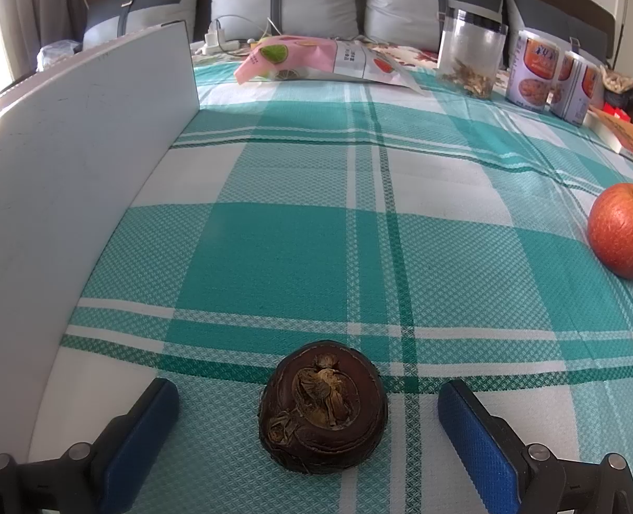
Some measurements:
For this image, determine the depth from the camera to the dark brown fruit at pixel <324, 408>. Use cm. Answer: 8.4 centimeters.
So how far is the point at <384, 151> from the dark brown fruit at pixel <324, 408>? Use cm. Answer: 18.4 centimeters.
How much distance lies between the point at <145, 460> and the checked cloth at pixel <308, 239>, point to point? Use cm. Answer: 11.7 centimeters.
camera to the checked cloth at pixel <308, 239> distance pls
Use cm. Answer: 15.5 centimeters.
